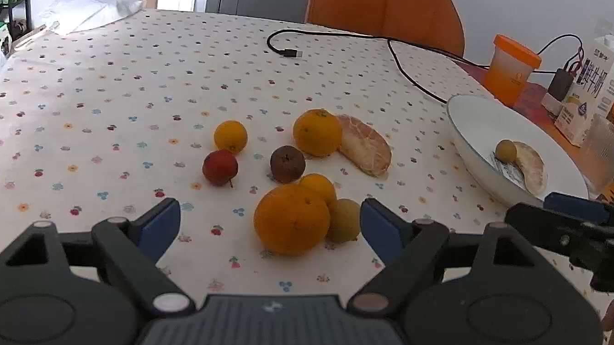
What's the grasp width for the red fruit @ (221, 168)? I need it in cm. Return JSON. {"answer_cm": 2.4}
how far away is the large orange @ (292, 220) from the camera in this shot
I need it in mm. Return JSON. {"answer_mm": 175}
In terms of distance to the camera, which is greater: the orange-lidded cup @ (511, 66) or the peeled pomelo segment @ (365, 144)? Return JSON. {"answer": "orange-lidded cup"}
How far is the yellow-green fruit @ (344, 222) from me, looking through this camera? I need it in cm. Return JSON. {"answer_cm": 19.8}
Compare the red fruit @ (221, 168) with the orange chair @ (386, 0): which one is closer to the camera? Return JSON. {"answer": "red fruit"}
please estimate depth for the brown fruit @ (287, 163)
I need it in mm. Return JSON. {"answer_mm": 234}
